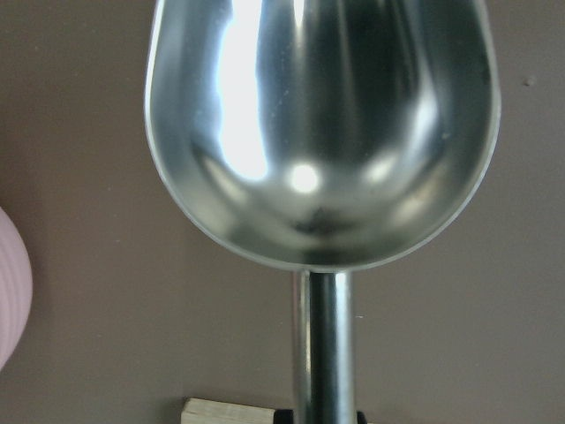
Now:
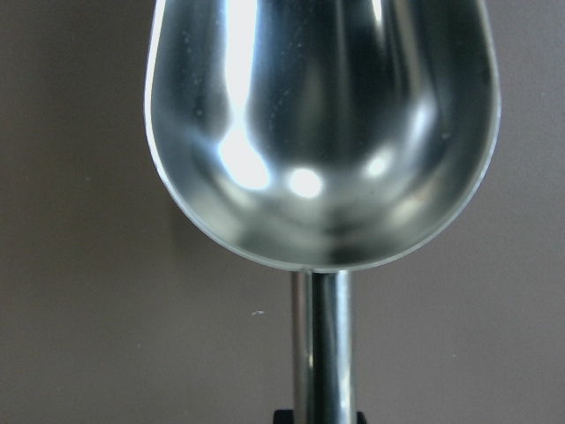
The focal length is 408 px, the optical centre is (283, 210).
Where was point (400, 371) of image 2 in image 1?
[454, 370]
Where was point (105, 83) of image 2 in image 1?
hidden
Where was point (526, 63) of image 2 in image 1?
out of view
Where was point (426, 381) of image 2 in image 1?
[470, 380]
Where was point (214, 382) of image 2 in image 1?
hidden
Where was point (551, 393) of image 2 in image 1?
[552, 404]
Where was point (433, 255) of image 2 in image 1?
[491, 304]
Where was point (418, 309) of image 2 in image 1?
[474, 335]
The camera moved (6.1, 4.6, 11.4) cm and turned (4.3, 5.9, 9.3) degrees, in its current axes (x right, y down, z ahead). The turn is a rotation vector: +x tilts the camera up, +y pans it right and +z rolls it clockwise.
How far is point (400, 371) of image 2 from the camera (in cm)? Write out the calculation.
In image 1: (454, 370)
Lens distortion: small
Corrected for the turn = (454, 370) rotated by (-4.3, -5.9, -9.3) degrees = (436, 373)
Shift in x = 436 - 400 = 36 px
Pixels from centre = 436 - 283 = 153 px
Depth = (focal length × move right - pixels from centre × move ahead) / shift = (408 × 6.1 - 153 × 11.4) / 36 = (2488.8 - 1744.2) / 36 = 744.6 / 36 = 20.7 cm
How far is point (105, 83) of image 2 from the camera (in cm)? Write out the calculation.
In image 1: hidden, so can't triangulate
Depth by eye ≈ 17.6 cm
